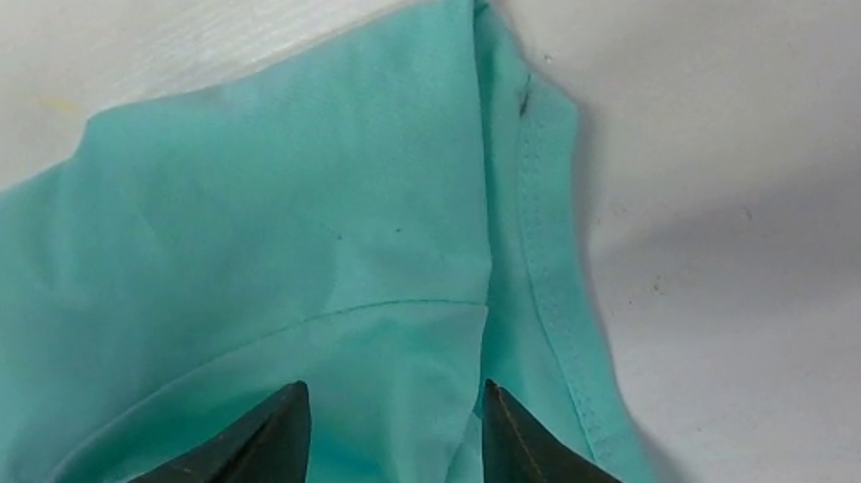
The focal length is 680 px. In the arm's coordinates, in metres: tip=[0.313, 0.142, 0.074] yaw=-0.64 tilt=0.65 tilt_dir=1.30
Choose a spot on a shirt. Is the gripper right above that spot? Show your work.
Shirt: pixel (371, 254)
Going straight down, the gripper lands at: (446, 337)
Error right in the image ~ -0.022 m
Error up in the image ~ 0.023 m
Image right, in the arm's axes = (cos(yaw), sin(yaw)) = (cos(-0.64), sin(-0.64)) = (0.802, -0.597)
Image up, in the arm's axes = (-sin(yaw), cos(yaw)) = (0.597, 0.802)
Move = error right * image right + error up * image up = -0.022 * (0.802, -0.597) + 0.023 * (0.597, 0.802) = (-0.004, 0.032) m
Goal = tip + move = (0.313, 0.142) + (-0.004, 0.032) = (0.309, 0.174) m
Length of the move = sqrt((-0.004)**2 + 0.032**2) = 0.032 m
Lined up (within 0.02 m)? 0.032 >= 0.02, so no
